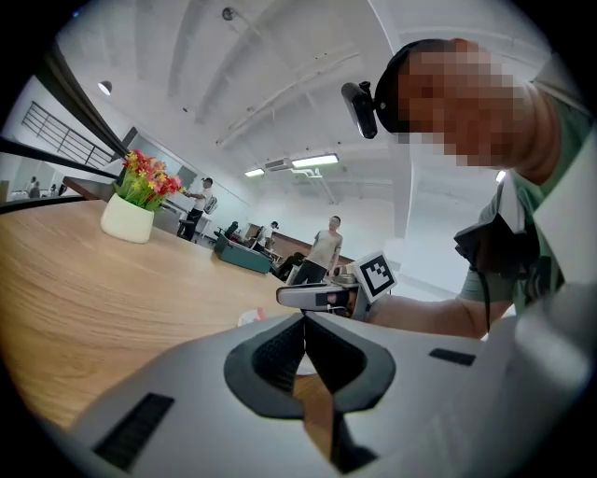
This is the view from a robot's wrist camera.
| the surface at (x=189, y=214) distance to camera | 9.0 ft |
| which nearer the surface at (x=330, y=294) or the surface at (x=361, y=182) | The surface at (x=330, y=294) |
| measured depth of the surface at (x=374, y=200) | 10.9 ft |
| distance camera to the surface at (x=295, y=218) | 15.3 ft |
